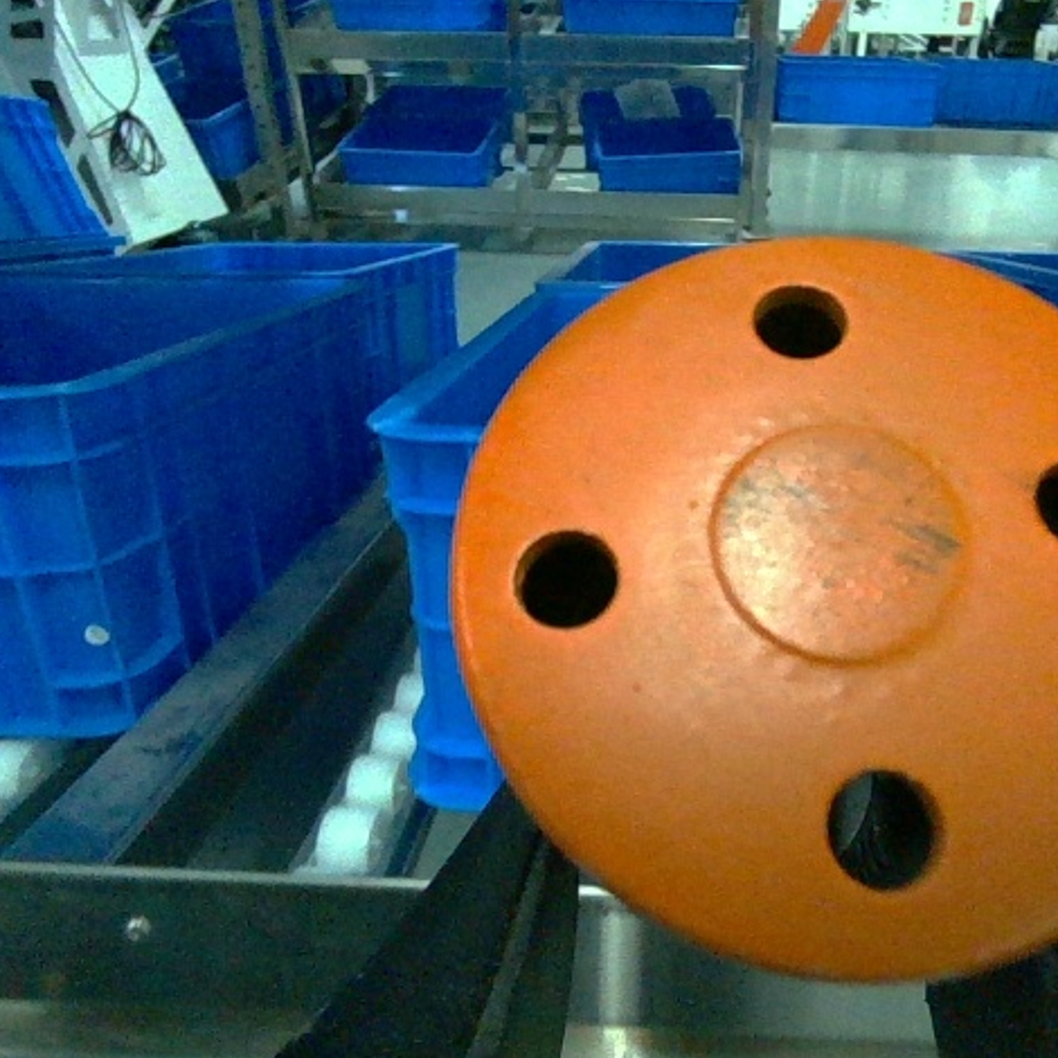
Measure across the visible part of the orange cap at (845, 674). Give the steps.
True size ≈ 6.2 cm
Edges: (845, 241), (845, 978)
Apparent size = 978 − 241 = 737 px
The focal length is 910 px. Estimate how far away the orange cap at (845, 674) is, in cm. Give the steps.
Distance from the camera = focal length × true size / apparent size = 910 × 6.2 / 737 = 7.7 cm
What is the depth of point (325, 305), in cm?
63.1
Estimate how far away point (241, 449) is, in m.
0.504
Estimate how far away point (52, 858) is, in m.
0.318
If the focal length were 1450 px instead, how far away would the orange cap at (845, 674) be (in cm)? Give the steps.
Distance from the camera = focal length × true size / apparent size = 1450 × 6.2 / 737 = 12.2 cm
